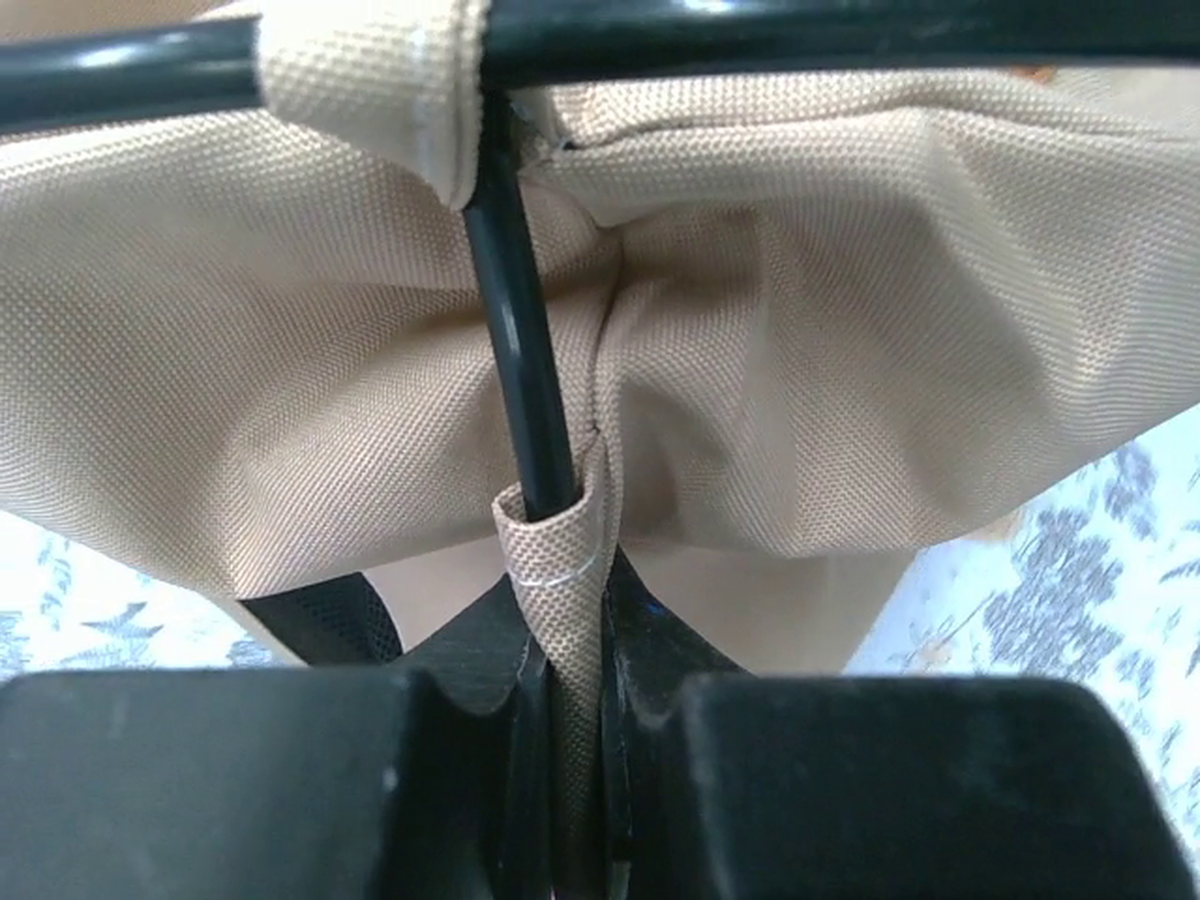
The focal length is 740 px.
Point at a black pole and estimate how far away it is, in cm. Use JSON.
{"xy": [520, 321], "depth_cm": 7.3}
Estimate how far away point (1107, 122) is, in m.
0.088
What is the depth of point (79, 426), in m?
0.102
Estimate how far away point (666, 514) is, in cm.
12.5
